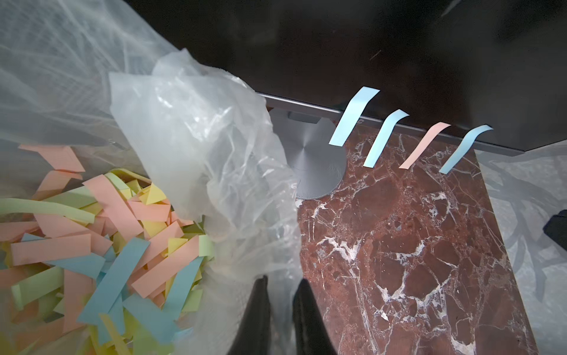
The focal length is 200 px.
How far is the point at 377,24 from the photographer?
139 millimetres

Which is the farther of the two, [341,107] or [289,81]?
[341,107]

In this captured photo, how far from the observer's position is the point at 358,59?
16.6 centimetres

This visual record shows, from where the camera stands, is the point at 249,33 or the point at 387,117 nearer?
the point at 249,33

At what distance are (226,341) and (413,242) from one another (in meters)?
0.442

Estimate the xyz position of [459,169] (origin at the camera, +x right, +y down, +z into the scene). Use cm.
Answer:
(48.4, -1.8, 54.2)

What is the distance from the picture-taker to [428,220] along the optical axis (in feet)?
1.506

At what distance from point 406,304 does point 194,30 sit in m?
0.509

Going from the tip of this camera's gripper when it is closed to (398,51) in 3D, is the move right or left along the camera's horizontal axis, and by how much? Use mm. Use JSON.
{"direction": "right", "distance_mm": 92}

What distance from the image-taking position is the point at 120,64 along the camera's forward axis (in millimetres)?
83

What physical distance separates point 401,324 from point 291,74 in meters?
0.447

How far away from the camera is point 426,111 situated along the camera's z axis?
0.225 meters

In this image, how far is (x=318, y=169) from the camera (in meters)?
0.400

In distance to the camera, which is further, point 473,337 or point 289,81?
point 473,337

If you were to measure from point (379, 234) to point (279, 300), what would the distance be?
394mm

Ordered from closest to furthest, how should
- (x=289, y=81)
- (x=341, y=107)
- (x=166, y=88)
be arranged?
(x=166, y=88)
(x=289, y=81)
(x=341, y=107)

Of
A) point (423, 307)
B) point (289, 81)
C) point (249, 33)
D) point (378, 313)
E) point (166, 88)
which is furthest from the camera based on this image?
point (423, 307)

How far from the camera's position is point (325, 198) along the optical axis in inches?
15.72

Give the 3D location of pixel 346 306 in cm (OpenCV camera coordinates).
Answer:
(11.4, 21.3, 35.0)

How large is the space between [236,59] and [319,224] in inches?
11.73

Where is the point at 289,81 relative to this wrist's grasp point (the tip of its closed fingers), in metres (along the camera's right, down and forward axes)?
(0.007, -0.135, 0.094)

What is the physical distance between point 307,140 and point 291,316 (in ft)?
1.169

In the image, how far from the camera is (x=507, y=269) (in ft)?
1.599

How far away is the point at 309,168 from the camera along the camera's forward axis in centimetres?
39.4

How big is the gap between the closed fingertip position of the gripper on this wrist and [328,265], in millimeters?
296

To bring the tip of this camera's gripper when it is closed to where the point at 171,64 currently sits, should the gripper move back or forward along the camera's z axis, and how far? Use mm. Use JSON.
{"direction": "back", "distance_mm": 18}

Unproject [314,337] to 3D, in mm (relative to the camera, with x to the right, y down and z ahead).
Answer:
(10, 46, 60)
